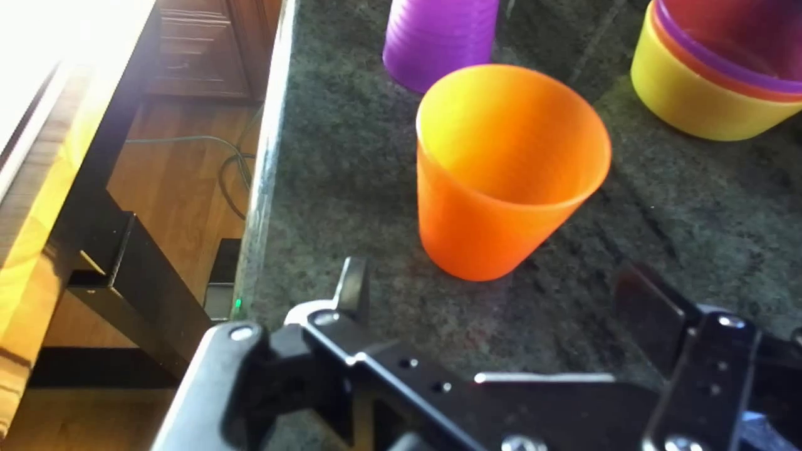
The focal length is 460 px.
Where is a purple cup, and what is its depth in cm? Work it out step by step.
Location: (441, 30)
Edges: (384, 46), (492, 46)
Size in pixels = 492 − 384 = 108 px
Real size ≈ 7.1 cm
Distance = focal length × real size / size in pixels = 460 × 7.1 / 108 = 30.2 cm
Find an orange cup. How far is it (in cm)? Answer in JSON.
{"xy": [514, 139], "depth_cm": 22.6}
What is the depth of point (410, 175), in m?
0.27
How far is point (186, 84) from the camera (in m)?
1.36
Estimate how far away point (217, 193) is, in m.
1.31
